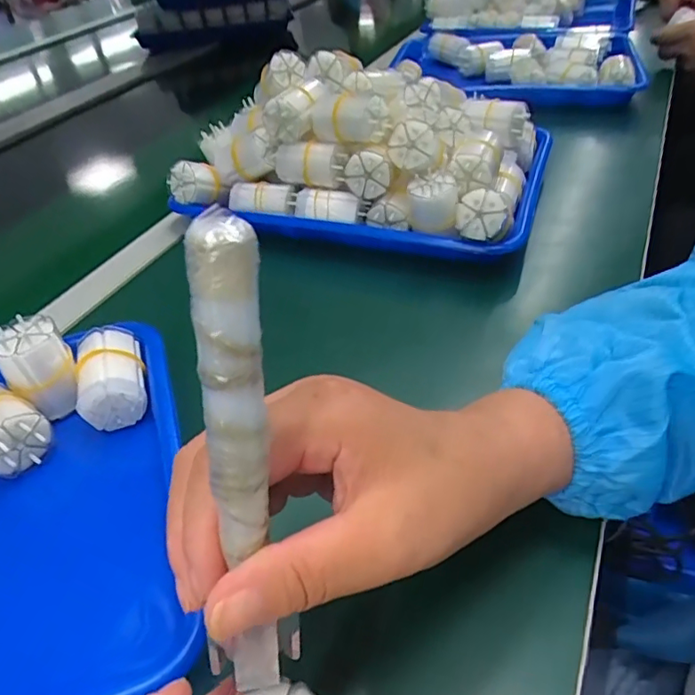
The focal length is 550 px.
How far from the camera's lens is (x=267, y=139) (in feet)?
1.651

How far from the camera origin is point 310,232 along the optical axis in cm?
48.3

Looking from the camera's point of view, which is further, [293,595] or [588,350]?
[588,350]

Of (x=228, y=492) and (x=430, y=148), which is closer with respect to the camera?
(x=228, y=492)

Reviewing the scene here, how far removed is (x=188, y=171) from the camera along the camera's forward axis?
19.88 inches

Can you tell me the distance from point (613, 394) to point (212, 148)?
0.446 meters

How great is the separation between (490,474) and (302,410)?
0.072m

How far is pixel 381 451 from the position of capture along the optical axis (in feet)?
0.593

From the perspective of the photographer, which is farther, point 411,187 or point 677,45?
point 677,45

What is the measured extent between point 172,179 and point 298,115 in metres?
0.135

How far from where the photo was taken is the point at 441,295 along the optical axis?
0.486 m

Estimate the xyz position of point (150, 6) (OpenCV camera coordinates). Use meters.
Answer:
(-0.392, -0.679, 1.105)

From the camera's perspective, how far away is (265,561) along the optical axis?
16.5 centimetres

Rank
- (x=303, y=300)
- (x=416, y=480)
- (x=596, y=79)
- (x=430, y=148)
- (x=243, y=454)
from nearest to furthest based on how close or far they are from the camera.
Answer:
(x=243, y=454) < (x=416, y=480) < (x=430, y=148) < (x=303, y=300) < (x=596, y=79)

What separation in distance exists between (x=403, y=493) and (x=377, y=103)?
0.367m

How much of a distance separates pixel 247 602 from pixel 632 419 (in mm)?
172

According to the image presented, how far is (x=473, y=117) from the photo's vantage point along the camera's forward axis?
513 millimetres

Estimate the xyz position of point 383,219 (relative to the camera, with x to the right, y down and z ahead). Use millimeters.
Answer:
(30, -107, 467)

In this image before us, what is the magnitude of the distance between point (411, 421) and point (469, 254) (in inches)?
10.88

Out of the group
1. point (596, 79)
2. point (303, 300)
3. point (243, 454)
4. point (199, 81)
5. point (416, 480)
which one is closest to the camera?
point (243, 454)

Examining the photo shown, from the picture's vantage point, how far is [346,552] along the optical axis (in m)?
0.170

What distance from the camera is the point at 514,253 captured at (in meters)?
0.431

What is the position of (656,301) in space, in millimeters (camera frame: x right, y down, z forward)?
(164, -24, 294)
